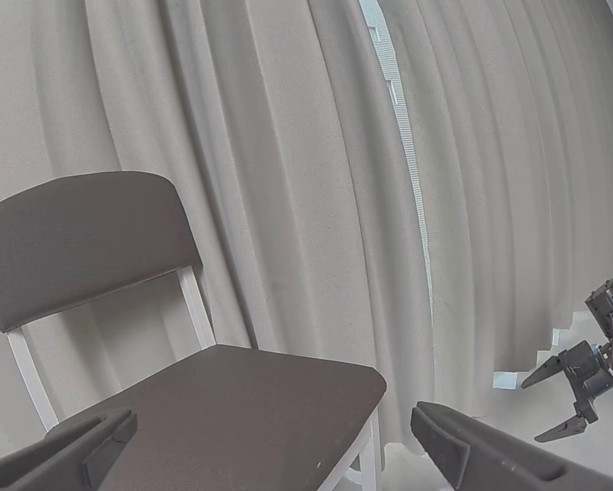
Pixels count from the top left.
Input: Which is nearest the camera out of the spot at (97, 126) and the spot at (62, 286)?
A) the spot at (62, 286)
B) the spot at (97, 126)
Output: A)
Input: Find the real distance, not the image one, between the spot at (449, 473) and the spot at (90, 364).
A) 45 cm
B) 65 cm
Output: B)
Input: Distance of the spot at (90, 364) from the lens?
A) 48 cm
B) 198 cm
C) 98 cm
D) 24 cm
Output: A)
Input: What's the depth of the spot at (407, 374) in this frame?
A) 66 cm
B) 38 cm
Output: A)
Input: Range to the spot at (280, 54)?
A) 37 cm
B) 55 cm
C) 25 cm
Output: B)
